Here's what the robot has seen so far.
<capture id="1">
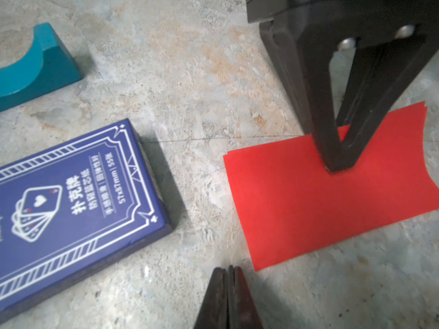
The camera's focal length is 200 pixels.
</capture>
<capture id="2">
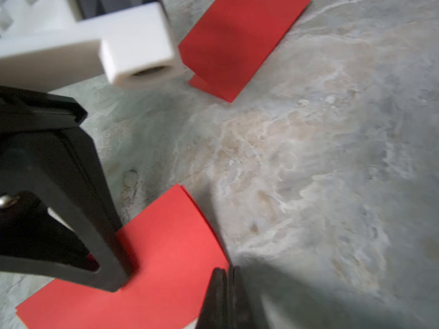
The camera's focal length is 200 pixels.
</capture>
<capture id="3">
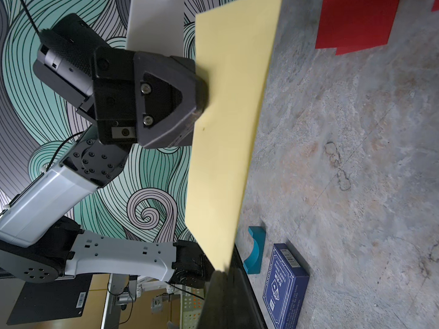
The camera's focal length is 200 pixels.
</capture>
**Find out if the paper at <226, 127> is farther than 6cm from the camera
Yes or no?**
Yes.

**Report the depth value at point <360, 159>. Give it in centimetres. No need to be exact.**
18

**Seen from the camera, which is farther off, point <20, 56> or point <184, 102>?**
point <20, 56>

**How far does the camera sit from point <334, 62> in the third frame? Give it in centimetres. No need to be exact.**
22

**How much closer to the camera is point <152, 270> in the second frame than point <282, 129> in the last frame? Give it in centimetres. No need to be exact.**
21

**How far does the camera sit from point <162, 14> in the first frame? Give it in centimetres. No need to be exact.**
18

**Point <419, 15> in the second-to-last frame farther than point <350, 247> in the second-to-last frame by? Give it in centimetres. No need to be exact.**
4

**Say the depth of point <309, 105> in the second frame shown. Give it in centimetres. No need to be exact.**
13

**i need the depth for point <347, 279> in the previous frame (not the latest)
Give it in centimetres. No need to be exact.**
8

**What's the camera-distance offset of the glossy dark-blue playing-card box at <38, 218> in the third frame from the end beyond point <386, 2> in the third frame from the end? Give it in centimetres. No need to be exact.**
3

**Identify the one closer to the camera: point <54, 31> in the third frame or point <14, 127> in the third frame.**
point <54, 31> in the third frame

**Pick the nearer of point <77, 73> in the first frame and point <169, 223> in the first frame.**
point <169, 223> in the first frame

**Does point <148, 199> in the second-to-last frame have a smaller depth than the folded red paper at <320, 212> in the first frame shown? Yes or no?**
No.

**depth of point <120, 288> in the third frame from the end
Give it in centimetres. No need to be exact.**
10

